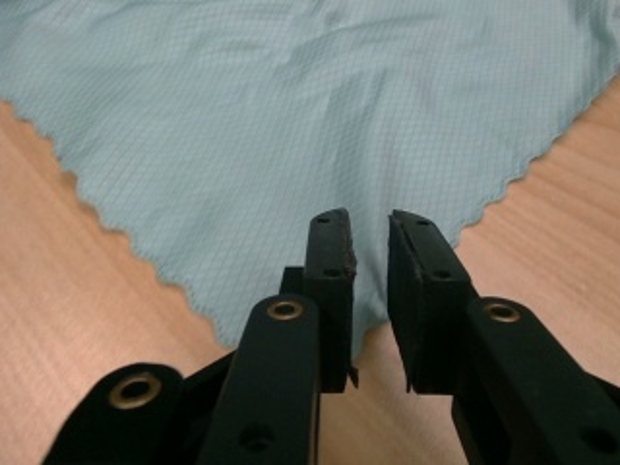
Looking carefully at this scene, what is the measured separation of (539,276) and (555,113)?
76 millimetres

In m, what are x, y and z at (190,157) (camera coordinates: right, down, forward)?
(-0.043, -0.027, 0.156)

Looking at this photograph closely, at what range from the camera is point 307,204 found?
0.146 m

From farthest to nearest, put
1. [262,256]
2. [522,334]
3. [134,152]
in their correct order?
[134,152] > [262,256] > [522,334]

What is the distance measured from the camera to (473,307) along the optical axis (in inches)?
2.75

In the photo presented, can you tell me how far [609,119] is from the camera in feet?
0.536

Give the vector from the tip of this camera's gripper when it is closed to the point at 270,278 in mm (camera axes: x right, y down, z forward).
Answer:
(-28, 8, 21)

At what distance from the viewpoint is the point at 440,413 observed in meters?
0.112

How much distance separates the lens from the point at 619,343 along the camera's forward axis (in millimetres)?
120

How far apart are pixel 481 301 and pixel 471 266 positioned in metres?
0.066

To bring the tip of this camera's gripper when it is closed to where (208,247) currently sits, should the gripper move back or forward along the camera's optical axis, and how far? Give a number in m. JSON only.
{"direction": "forward", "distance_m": 0.027}

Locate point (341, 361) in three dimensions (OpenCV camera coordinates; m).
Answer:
(0.006, 0.023, 0.076)

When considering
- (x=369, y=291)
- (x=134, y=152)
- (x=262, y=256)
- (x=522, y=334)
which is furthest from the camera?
(x=134, y=152)

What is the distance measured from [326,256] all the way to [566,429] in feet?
0.156

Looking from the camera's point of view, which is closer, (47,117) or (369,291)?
(369,291)

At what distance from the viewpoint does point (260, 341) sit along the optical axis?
6.3 centimetres

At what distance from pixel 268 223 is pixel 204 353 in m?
0.046

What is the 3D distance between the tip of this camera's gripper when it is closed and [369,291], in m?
0.010

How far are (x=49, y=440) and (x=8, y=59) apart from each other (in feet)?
0.513

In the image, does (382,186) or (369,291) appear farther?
(382,186)

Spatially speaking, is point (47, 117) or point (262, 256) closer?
point (262, 256)

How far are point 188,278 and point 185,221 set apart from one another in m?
0.021

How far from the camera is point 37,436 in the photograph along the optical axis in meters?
0.113

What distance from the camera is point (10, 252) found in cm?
13.9

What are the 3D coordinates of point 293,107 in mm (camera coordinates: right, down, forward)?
(-6, -49, 167)

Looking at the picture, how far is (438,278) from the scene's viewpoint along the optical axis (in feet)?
0.238

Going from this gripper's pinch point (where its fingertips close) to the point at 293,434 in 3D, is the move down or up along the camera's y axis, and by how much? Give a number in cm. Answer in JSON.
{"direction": "down", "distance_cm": 1.6}
